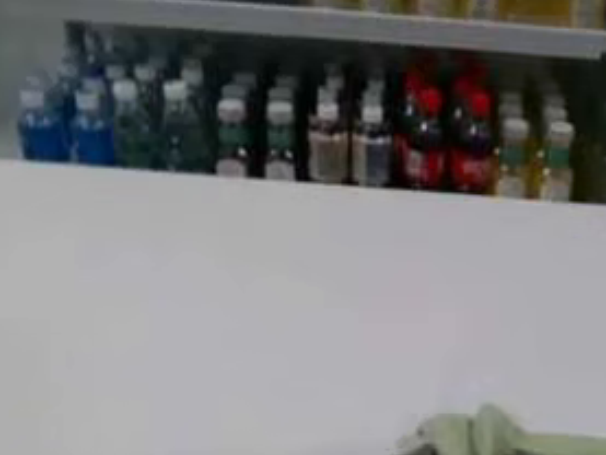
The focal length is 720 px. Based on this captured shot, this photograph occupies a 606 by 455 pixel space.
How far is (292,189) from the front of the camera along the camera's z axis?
393 mm

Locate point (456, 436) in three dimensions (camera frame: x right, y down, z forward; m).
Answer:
(0.054, 0.073, 0.243)

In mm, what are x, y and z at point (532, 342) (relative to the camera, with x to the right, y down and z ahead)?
(95, 47, 283)

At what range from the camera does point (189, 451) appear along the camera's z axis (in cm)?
24.6

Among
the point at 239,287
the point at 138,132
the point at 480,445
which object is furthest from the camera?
the point at 138,132

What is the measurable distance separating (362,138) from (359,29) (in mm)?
162

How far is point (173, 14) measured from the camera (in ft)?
3.410

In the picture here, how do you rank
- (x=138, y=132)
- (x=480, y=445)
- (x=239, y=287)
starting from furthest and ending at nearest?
(x=138, y=132)
(x=239, y=287)
(x=480, y=445)

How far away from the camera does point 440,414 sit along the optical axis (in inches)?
9.93

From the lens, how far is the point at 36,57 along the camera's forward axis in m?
1.220

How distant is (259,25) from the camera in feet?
3.416

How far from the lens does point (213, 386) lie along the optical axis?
27.2cm

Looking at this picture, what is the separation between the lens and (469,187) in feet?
3.675

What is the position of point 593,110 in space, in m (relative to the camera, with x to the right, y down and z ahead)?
(0.445, -0.182, 1.061)

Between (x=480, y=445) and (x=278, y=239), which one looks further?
(x=278, y=239)

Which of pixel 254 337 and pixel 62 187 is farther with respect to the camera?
pixel 62 187

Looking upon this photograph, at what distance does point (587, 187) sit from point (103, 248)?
0.905 metres

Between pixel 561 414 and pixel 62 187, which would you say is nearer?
pixel 561 414

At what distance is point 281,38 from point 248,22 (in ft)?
0.917

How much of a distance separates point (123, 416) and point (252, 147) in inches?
36.15

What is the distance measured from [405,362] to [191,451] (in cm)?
8.7

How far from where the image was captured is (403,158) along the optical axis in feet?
3.708
